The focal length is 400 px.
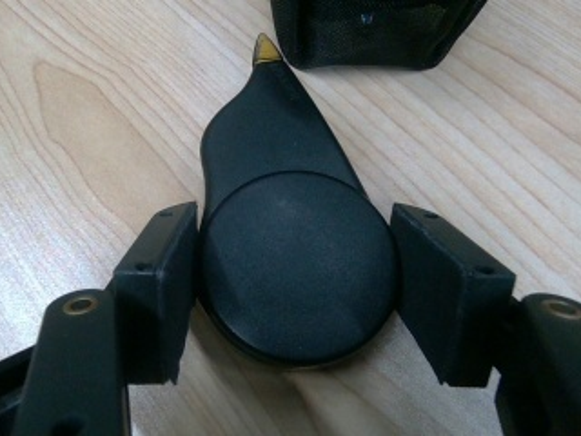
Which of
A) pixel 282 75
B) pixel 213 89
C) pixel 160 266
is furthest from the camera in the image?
pixel 213 89

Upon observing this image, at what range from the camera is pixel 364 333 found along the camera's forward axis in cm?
8.4

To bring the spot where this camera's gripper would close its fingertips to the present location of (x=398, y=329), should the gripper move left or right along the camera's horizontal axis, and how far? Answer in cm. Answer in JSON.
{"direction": "right", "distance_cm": 2.7}

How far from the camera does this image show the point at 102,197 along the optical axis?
0.114 meters

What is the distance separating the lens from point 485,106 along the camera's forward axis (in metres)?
0.137

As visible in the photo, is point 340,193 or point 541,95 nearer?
point 340,193

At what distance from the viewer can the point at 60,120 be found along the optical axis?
12.3 cm

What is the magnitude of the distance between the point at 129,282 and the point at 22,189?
0.074 m

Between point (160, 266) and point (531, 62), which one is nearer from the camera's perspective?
point (160, 266)

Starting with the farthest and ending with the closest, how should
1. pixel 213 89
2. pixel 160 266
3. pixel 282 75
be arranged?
pixel 213 89 > pixel 282 75 > pixel 160 266

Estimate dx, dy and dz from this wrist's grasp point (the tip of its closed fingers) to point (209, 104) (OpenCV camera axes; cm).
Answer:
(-2.5, -4.4, 1.7)

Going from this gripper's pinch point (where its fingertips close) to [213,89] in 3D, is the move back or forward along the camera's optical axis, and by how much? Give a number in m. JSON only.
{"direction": "forward", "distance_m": 0.019}

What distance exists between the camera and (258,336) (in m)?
0.079

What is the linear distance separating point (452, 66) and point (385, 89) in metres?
0.027

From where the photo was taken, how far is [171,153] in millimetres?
122

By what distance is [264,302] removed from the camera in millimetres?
81

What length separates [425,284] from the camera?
8.2cm

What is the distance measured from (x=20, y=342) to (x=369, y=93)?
5.05 inches

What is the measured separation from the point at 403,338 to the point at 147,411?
6.6 cm

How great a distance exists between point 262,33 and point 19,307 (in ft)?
0.382

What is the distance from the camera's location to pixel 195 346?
99 mm

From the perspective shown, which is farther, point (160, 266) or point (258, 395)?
point (258, 395)

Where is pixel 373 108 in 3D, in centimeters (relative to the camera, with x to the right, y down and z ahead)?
(2.7, -3.6, 13.3)

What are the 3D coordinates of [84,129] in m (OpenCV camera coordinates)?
(-0.067, -0.029, 0.122)

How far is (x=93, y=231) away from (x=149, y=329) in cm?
5.5

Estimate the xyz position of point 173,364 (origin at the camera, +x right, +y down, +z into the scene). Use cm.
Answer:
(-2.3, 2.8, 7.4)

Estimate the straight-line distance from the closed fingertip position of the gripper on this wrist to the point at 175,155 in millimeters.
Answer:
44
